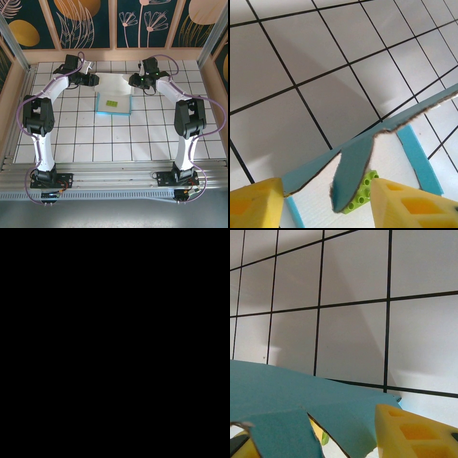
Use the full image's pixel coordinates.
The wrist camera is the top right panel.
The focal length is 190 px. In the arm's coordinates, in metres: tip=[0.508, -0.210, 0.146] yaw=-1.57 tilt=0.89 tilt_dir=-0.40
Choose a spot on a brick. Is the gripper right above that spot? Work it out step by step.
Brick: at (361, 196)
Spot straight below the gripper: (272, 185)
Offset right in the image ≈ 0.106 m
Offset up in the image ≈ -0.013 m
Image right, in the arm's axes = (cos(yaw), sin(yaw)) = (cos(-1.57), sin(-1.57)) = (0.001, -1.000)
Image up, in the arm's axes = (-sin(yaw), cos(yaw)) = (1.000, 0.001)
Move = offset right × image right + offset up × image up = 0.106 × (0.001, -1.000) + (-0.013) × (1.000, 0.001) = (-0.013, -0.106) m
Target = tip + move = (0.508, -0.210) + (-0.013, -0.106) = (0.495, -0.316) m
Distance to move = √((-0.013)² + (-0.106)²) = 0.107 m
Lined up (within 0.02 m)? 0.107 ≥ 0.02, so no
